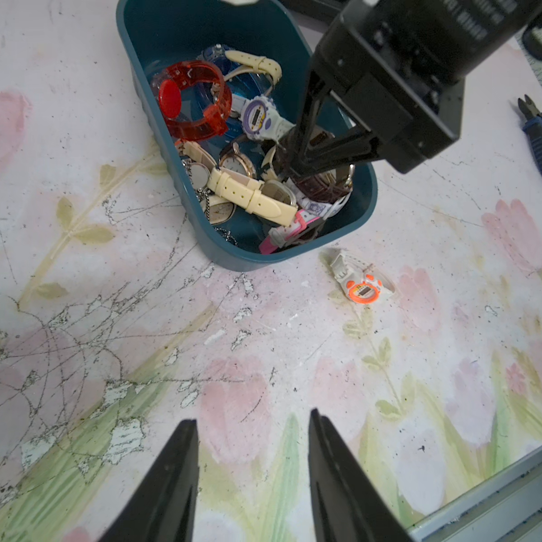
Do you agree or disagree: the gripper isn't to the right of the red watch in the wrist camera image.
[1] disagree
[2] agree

[1] disagree

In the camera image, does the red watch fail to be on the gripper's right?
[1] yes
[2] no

[1] yes

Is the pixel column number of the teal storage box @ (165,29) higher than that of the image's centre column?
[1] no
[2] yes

[1] no

